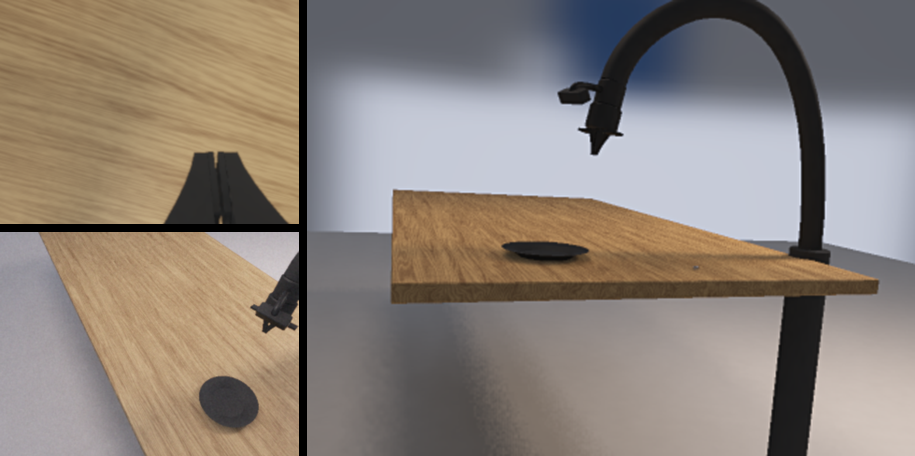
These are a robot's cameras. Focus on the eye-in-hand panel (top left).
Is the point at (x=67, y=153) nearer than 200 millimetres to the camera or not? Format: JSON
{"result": false}
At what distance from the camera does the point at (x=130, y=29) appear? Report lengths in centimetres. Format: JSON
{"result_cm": 29.0}
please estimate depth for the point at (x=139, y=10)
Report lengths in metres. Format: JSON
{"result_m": 0.284}
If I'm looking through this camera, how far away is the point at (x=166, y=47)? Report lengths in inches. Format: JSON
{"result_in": 11.6}
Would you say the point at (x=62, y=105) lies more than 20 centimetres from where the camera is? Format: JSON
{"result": true}
